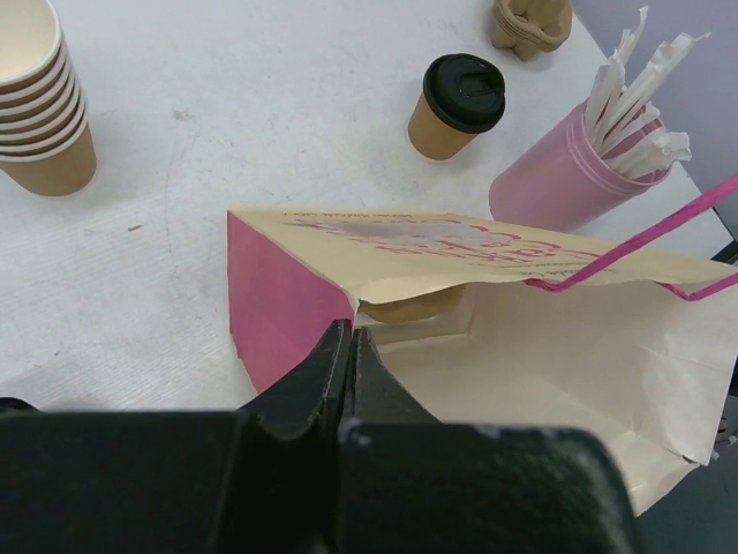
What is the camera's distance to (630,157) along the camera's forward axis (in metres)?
0.376

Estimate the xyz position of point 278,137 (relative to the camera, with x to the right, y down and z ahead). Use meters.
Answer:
(-0.094, -0.154, 0.482)

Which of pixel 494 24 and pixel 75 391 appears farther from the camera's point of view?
pixel 494 24

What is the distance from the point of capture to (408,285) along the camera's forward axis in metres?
0.156

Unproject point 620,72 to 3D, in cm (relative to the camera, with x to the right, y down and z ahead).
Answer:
(20.6, -17.0, 36.2)

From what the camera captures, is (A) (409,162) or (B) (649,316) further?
(A) (409,162)

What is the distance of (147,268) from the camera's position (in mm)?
405

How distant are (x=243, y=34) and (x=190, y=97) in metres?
0.107

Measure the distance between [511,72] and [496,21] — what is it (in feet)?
0.284

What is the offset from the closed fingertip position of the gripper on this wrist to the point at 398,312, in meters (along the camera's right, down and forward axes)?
(0.033, 0.009, 0.255)

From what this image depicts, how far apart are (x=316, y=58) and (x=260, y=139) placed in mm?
134

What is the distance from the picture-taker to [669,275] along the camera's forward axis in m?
0.214

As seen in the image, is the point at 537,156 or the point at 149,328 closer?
the point at 149,328

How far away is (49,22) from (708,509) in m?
0.761

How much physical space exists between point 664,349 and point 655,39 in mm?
644

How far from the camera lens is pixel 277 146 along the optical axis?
479 millimetres

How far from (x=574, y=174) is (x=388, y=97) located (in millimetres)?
241

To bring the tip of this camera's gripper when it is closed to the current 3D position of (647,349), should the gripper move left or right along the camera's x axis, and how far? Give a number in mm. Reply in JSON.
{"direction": "right", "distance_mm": 169}

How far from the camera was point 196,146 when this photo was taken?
17.81 inches

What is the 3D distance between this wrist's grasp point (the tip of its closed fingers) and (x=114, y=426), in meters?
0.117

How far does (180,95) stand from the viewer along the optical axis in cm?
46.3

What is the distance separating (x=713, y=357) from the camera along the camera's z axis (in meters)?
0.238

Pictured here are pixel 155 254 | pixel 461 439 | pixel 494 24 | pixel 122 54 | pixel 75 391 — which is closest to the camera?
pixel 461 439

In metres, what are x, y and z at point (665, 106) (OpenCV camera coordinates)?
(0.471, -0.276, 0.705)

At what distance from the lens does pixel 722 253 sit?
2.150 feet

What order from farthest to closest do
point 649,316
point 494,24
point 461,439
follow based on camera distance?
point 494,24 > point 649,316 > point 461,439

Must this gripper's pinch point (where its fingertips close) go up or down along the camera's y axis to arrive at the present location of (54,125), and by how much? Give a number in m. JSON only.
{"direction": "up", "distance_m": 0.124}
